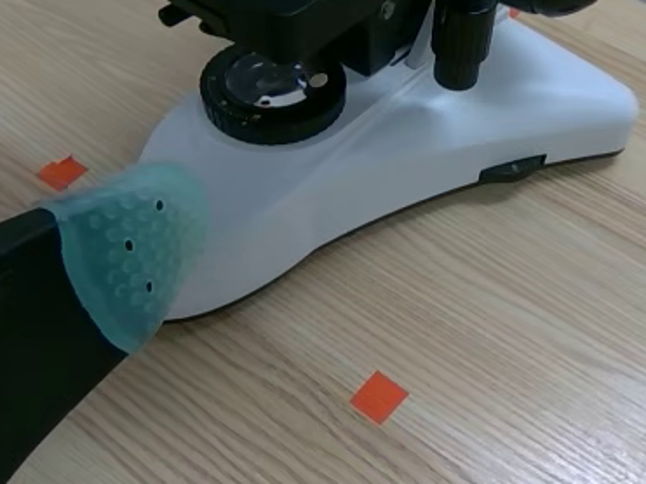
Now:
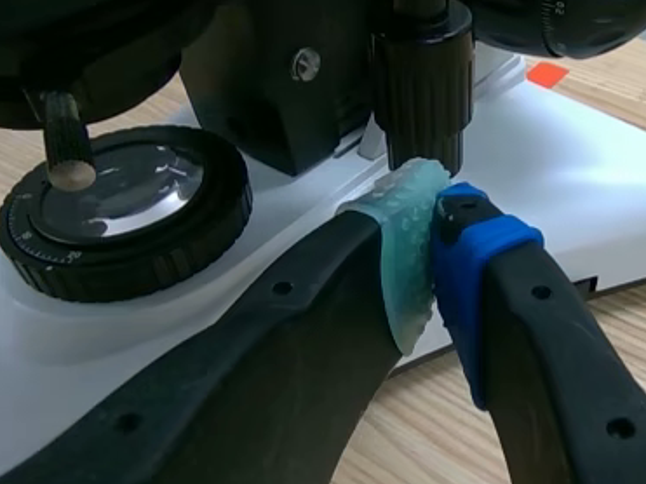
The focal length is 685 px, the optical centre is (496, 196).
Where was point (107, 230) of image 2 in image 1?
[268, 104]
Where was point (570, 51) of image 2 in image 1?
[545, 12]
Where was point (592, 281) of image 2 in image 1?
[543, 157]
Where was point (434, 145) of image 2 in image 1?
[465, 68]
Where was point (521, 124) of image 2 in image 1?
[504, 49]
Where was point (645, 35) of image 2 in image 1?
out of view
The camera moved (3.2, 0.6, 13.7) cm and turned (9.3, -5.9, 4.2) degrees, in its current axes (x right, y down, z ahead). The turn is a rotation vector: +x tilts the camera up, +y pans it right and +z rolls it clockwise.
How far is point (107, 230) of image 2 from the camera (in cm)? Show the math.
Same point in image 1: (268, 104)
Lens distortion: small
Without the rotation = (268, 104) rotated by (-9.3, 5.9, -4.2) degrees = (343, 231)
Shift in x = 343 − 107 = 236 px
Pixels from centre = 343 − 496 = -153 px
Depth = (focal length × move right − pixels from centre × move ahead) / shift = (685 × 3.2 − (-153) × 13.7) / 236 = (2192 − (-2096.1)) / 236 = 4288.1 / 236 = 18.2 cm
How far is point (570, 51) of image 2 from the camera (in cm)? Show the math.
Same point in image 1: (545, 12)
Lens distortion: small
Without the rotation = (545, 12) rotated by (-9.3, 5.9, -4.2) degrees = (605, 120)
Shift in y = 120 − 51 = 69 px
Pixels from centre = 120 − 196 = -76 px
Depth = (focal length × move down − pixels from centre × move ahead) / shift = (685 × 0.6 − (-76) × 13.7) / 69 = (411 − (-1041.2)) / 69 = 1452.2 / 69 = 21.0 cm
